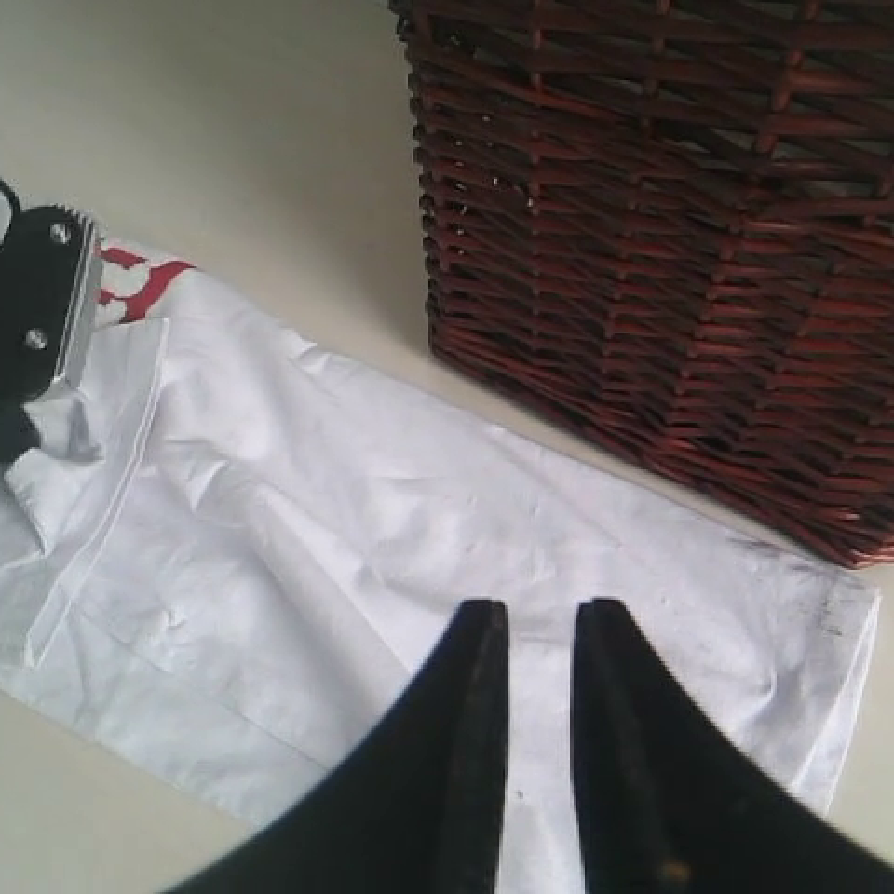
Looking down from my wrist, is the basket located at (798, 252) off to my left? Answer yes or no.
No
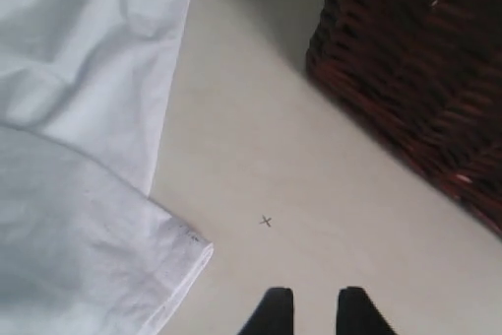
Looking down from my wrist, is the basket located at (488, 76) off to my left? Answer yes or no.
No
